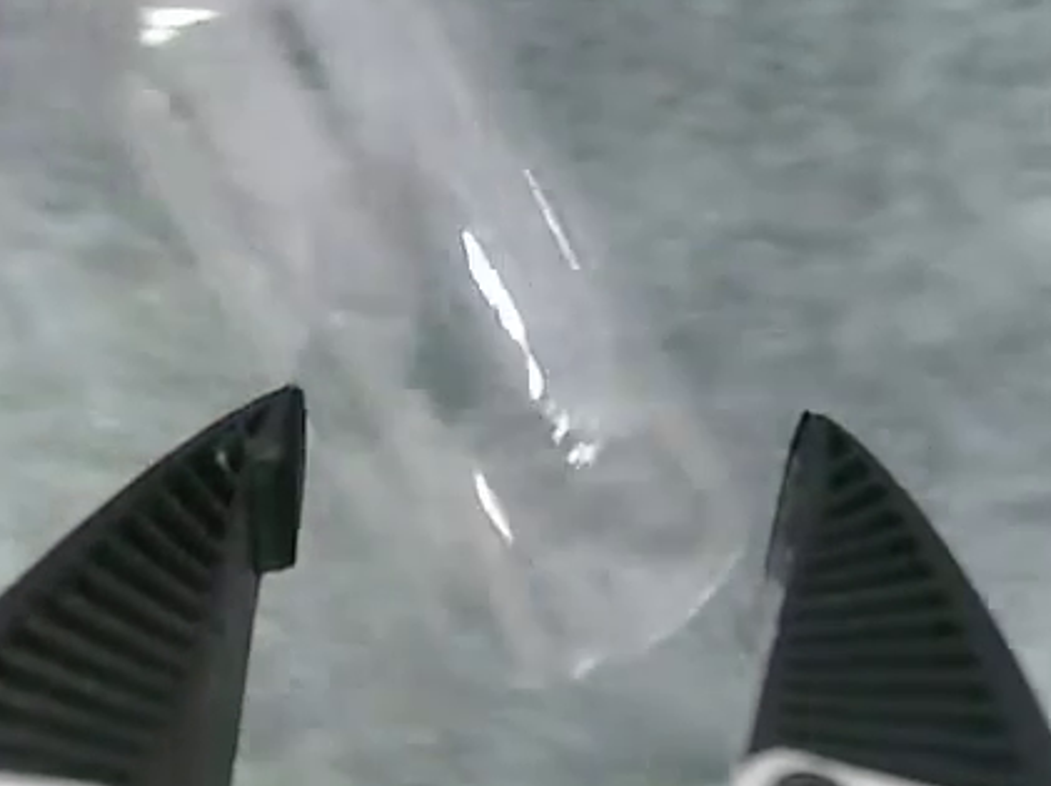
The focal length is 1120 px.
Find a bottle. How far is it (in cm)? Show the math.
Position in the image: (345, 163)
Endpoints: (203, 268), (518, 106)
Apparent size = sqrt((518 - 203)^2 + (268 - 106)^2) = 354 px
Real size ≈ 4.7 cm
Depth = focal length * real size / apparent size = 1120 * 4.7 / 354 = 14.9 cm
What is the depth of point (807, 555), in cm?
10.3
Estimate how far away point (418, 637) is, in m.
0.16
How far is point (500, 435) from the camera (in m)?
0.15
